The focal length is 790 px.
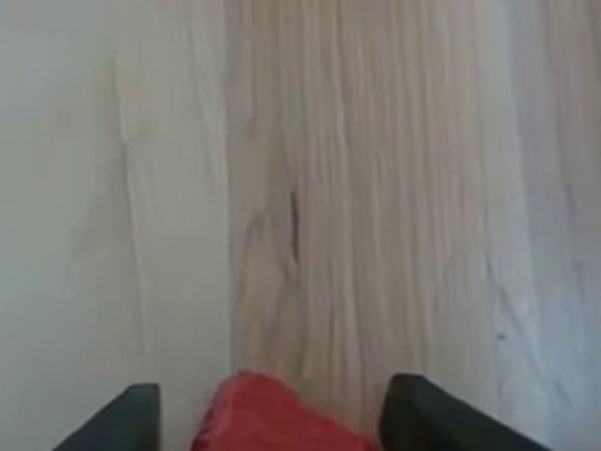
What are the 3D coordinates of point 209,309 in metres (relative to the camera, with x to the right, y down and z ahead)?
(-0.014, 0.013, 0.119)

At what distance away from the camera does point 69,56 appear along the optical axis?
0.132 meters

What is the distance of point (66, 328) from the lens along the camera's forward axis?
0.120 meters

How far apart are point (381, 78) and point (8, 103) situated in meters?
0.062

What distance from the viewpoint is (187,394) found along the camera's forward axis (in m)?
0.116

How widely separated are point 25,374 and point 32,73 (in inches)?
2.00

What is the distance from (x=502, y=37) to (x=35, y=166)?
0.076 m

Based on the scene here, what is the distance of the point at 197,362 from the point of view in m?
0.117

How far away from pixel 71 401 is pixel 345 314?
0.144 ft

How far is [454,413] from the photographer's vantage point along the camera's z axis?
3.70 inches

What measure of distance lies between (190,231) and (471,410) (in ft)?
0.166

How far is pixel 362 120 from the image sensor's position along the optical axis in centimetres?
12.5

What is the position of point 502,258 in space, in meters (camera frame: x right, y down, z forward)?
(0.029, 0.005, 0.118)

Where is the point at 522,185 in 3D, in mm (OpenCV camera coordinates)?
(32, -6, 120)

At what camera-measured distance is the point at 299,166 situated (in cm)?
12.4

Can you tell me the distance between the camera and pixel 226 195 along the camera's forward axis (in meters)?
0.123

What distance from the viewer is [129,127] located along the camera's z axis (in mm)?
127
